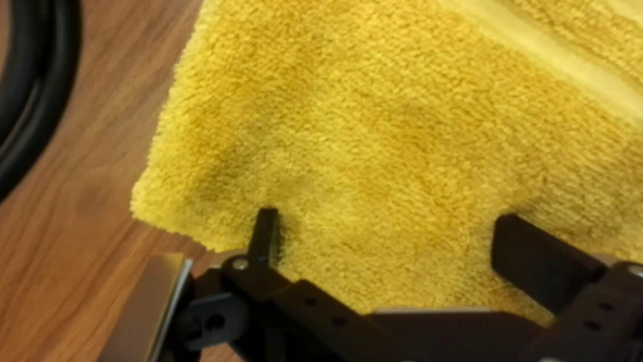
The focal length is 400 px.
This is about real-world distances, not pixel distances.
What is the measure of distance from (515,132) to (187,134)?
4.46 inches

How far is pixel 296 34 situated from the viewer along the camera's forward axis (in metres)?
0.132

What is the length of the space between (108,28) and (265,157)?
8.6 centimetres

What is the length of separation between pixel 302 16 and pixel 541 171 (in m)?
0.096

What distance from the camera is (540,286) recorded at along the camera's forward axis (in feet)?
0.405

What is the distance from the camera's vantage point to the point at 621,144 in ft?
0.416

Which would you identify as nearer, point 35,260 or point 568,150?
point 568,150

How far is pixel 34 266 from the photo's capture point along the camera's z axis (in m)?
0.182

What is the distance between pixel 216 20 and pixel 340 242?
90 mm

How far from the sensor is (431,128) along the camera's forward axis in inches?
5.38

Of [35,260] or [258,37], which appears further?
[35,260]

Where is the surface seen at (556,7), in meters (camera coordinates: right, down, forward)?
(0.072, -0.053, 0.121)

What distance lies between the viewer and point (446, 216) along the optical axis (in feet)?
0.469

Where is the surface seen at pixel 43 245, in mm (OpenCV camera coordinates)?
(-126, 29, 180)

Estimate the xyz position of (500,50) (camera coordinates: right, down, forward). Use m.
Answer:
(0.058, -0.042, 0.128)

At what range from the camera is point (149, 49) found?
159 millimetres

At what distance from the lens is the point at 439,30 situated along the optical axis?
0.127m

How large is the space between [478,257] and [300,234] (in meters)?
0.067

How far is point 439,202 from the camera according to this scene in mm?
142

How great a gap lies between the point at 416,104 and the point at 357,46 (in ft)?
0.092
